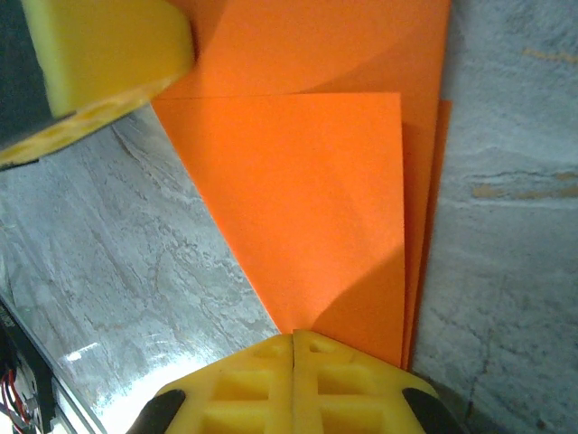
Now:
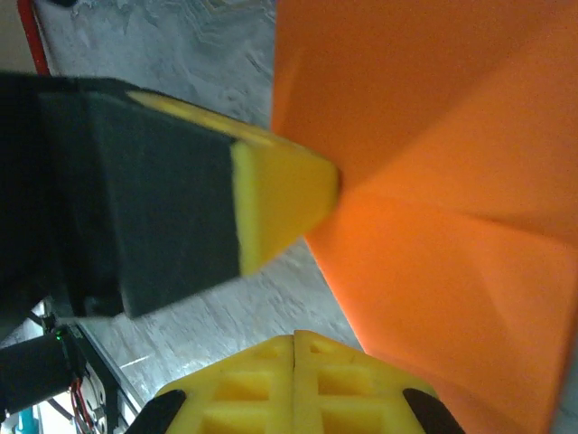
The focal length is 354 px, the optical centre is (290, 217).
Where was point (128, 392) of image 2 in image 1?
[61, 379]
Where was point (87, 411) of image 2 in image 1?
[23, 405]
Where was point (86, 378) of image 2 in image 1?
[19, 368]
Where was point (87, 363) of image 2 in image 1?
[18, 352]
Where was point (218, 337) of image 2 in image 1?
[127, 300]
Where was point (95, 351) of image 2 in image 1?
[27, 338]
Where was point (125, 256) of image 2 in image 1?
out of view
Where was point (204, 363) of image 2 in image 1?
[119, 332]
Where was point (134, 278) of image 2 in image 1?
out of view
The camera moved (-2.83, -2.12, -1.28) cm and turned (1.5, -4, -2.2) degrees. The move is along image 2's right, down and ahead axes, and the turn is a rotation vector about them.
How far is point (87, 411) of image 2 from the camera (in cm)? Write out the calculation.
Match in image 1: (23, 405)
Lens distortion: small
With the camera's turn undone = (23, 405) rotated by (-1.5, 4, 2.2) degrees = (50, 398)
Disparity in x = 50 - 87 = -37 px
Pixels from centre = 50 - 290 = -240 px
Depth = (focal length * move right - pixels from centre * move ahead) / disparity = (354 * (-2.83) - (-240) * (-1.28)) / (-37) = (-1001.82 - 307.2) / (-37) = -1309.02 / (-37) = 35.4 cm
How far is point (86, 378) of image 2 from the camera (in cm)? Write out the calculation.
Match in image 1: (19, 368)
Lens distortion: small
With the camera's turn undone = (19, 368) rotated by (-1.5, 4, 2.2) degrees = (48, 362)
Disparity in x = 48 - 86 = -38 px
Pixels from centre = 48 - 290 = -242 px
Depth = (focal length * move right - pixels from centre * move ahead) / disparity = (354 * (-2.83) - (-242) * (-1.28)) / (-38) = (-1001.82 - 309.76) / (-38) = -1311.58 / (-38) = 34.5 cm
